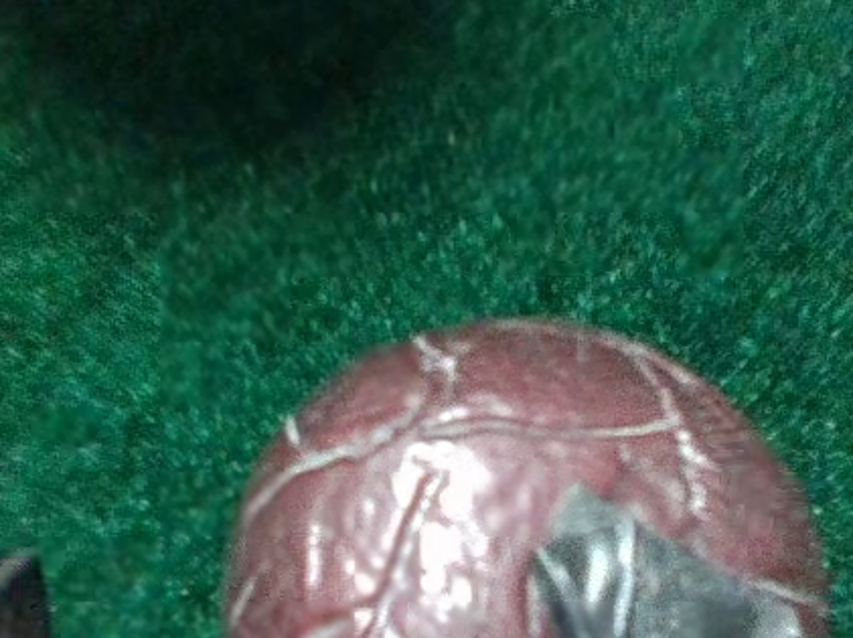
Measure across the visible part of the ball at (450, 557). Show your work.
Actual span ≈ 5.6 cm
Endpoints: (231, 557), (821, 557)
Span in the image = 821 − 231 = 590 px
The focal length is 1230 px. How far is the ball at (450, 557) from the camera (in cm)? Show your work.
Distance from the camera = focal length × actual span / span in the image = 1230 × 5.6 / 590 = 11.7 cm
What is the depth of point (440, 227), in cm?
15.9
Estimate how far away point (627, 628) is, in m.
0.105
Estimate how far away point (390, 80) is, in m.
0.160
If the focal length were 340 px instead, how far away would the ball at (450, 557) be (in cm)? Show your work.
Distance from the camera = focal length × actual span / span in the image = 340 × 5.6 / 590 = 3.2 cm
